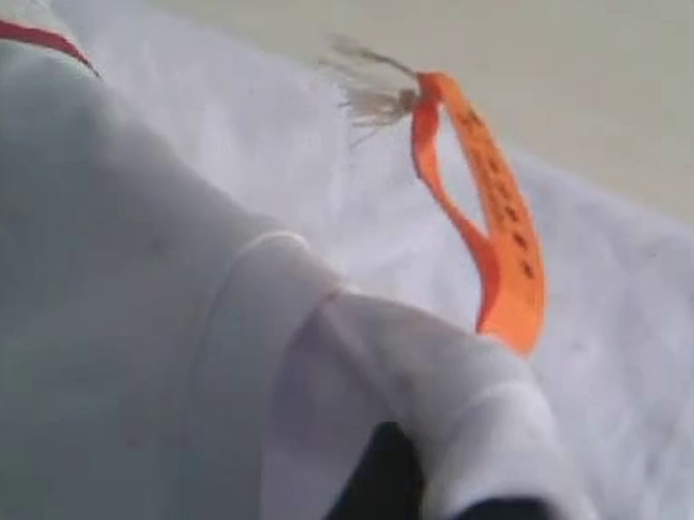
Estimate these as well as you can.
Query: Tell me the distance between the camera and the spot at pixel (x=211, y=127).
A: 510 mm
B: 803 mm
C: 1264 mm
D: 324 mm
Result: D
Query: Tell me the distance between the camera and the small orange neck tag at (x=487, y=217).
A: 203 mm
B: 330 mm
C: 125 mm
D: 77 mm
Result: B
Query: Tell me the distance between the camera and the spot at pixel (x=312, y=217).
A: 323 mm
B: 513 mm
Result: A
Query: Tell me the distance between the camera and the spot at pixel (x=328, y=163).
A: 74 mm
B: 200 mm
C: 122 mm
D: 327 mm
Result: D
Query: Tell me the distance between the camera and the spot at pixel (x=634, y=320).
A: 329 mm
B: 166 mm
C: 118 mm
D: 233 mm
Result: A
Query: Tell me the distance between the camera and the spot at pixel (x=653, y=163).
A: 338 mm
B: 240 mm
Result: A
